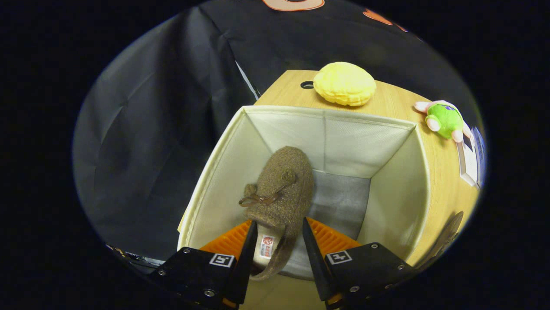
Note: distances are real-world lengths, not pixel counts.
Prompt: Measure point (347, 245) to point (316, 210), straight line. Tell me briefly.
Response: Around 159 mm.

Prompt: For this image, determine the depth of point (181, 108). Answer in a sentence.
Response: The depth is 560 mm.

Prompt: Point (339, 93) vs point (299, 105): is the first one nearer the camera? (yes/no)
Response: yes

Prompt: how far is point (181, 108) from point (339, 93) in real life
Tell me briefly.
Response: Roughly 680 mm in a straight line.

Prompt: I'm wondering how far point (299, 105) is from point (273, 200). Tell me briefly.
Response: Roughly 330 mm in a straight line.

